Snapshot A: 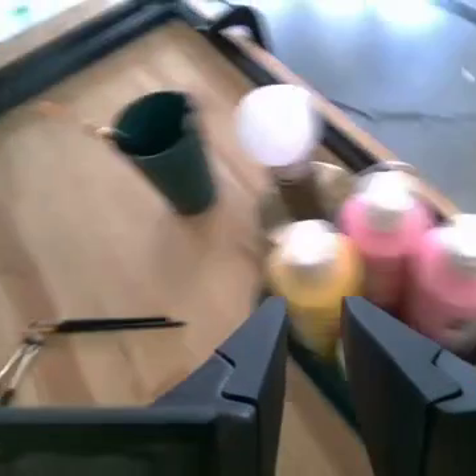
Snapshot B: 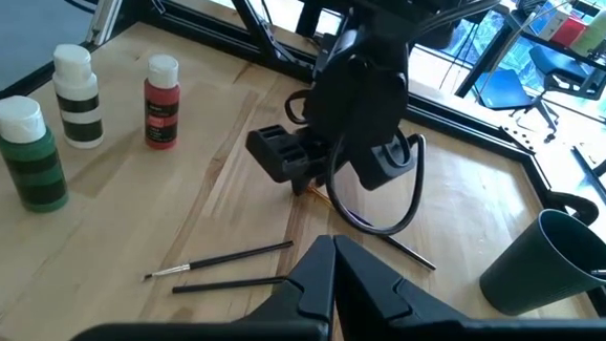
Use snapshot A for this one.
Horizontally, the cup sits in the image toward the left.
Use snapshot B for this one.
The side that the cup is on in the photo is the right.
